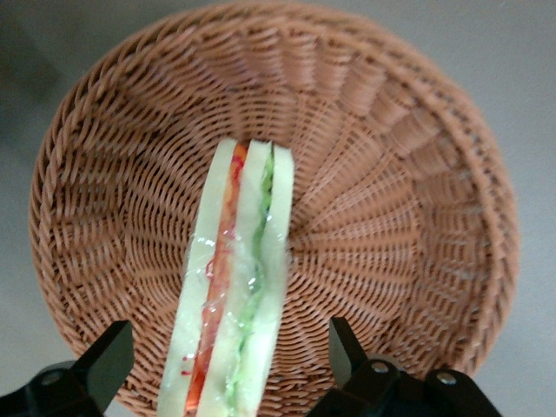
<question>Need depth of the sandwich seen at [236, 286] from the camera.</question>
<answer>about 16 cm</answer>
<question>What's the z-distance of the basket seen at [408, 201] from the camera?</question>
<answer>about 22 cm</answer>
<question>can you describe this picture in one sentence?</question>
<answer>a wrapped sandwich with red and green fillings sits in a round brown wicker basket on a grey surface, with two black gripper fingers at the bottom of the view.</answer>
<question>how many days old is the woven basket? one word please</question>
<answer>unknown</answer>
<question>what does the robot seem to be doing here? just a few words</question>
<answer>picking up or placing a sandwich</answer>
